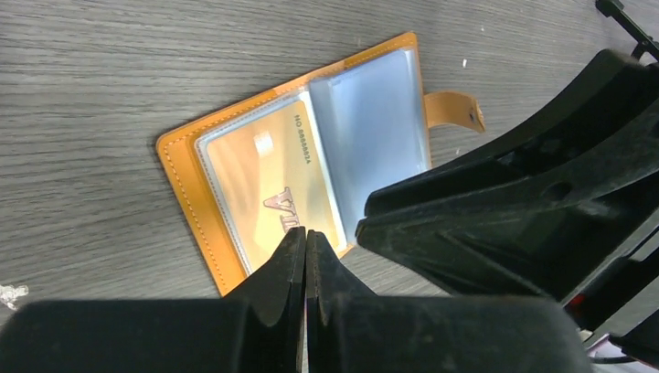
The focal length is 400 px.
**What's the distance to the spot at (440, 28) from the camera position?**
About 24.9 cm

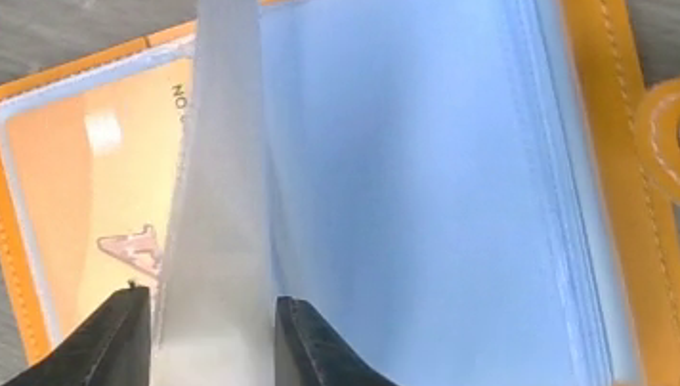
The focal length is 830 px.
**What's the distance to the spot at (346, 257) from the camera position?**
About 17.8 cm

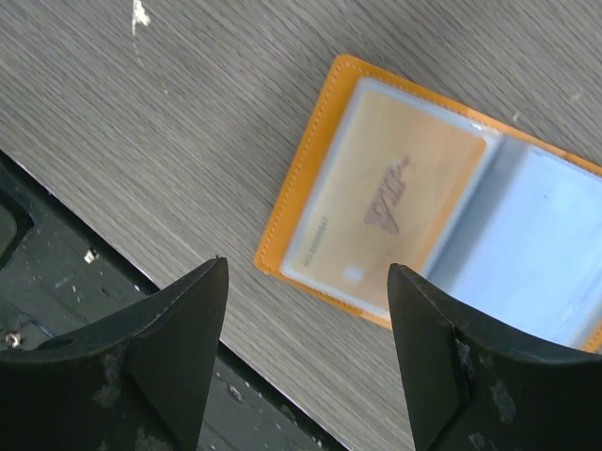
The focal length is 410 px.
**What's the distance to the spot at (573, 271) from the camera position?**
About 16.5 cm

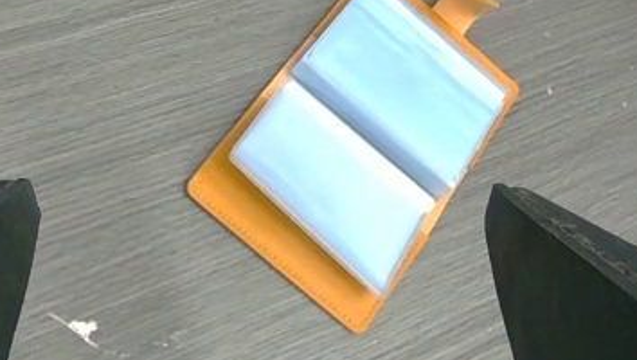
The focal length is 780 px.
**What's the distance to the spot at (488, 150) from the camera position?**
About 40.6 cm

